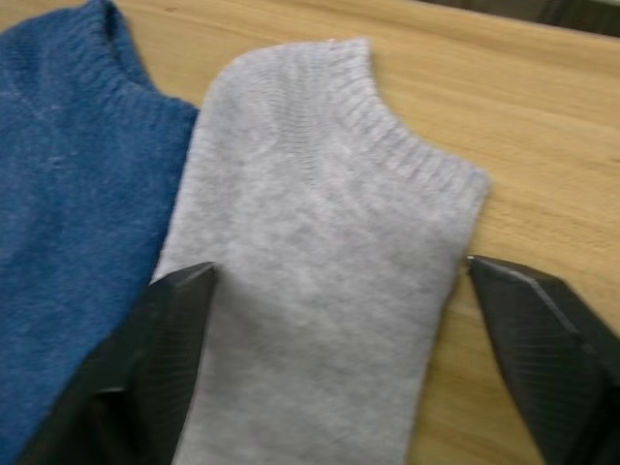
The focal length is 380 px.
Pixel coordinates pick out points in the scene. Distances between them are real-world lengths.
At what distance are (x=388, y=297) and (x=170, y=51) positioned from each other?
4.44 inches

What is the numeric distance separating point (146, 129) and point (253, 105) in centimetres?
3.6

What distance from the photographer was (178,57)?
0.132 meters

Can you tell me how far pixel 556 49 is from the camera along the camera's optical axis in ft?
0.380

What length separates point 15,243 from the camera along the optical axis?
11.6 cm

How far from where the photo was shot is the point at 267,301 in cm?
9.8

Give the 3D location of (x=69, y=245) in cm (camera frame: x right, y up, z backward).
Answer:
(-7.4, -0.5, -11.4)

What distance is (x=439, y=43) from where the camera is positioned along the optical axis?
120mm

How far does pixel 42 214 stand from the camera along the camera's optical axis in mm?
118

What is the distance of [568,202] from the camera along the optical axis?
0.103m

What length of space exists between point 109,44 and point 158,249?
0.277 feet

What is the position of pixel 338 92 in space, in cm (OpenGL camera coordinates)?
(0.8, 4.2, -11.5)

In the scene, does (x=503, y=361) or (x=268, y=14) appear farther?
(x=268, y=14)

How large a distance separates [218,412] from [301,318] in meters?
0.032

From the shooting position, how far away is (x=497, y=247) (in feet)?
0.330

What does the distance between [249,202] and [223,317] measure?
3.2cm

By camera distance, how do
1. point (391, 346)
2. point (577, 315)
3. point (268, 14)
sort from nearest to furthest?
1. point (577, 315)
2. point (391, 346)
3. point (268, 14)

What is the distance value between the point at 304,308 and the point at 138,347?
0.043 meters

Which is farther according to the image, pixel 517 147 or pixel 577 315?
pixel 517 147

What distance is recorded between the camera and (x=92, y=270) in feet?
0.360

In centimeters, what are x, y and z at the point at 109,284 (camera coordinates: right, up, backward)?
(-5.8, -1.6, -10.7)

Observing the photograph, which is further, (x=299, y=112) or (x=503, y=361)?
(x=299, y=112)

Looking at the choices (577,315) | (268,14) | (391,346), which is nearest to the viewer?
(577,315)
